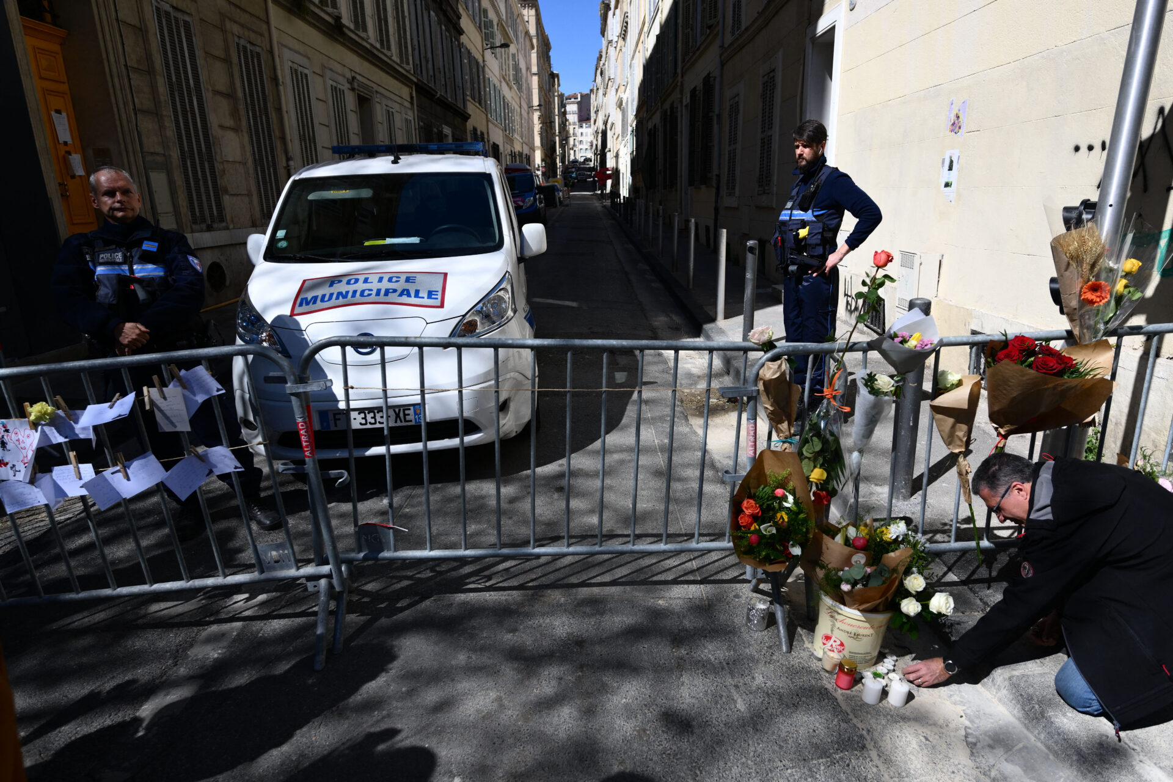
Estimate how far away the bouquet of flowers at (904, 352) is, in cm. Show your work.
Opposite edges: (884, 359), (934, 319)
Real span ≈ 23.5 cm
Span in the image = √((934 - 884)² + (359 - 319)²) = 64 px
Focal length ≈ 700 px
Depth = focal length · real span / span in the image = 700 · 23.5 / 64 = 257.0 cm
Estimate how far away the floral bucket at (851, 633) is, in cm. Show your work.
Opposite edges: (816, 625), (881, 643)
Real span ≈ 25.1 cm
Span in the image = √((881 - 816)² + (643 - 625)²) = 67 px
Depth = focal length · real span / span in the image = 700 · 25.1 / 67 = 262.2 cm
